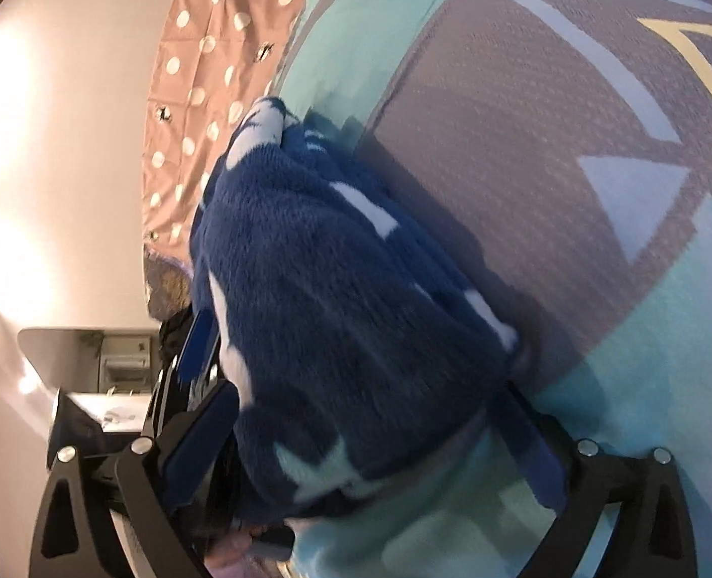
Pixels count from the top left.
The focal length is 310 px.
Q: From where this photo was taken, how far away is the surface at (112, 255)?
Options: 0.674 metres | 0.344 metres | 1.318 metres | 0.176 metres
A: 1.318 metres
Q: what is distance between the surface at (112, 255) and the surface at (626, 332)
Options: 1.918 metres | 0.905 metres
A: 1.918 metres
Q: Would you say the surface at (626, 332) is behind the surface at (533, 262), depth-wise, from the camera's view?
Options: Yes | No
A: No
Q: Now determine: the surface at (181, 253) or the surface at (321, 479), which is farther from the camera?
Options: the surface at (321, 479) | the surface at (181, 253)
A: the surface at (181, 253)
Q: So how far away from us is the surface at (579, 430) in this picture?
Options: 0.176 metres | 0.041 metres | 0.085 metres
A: 0.085 metres
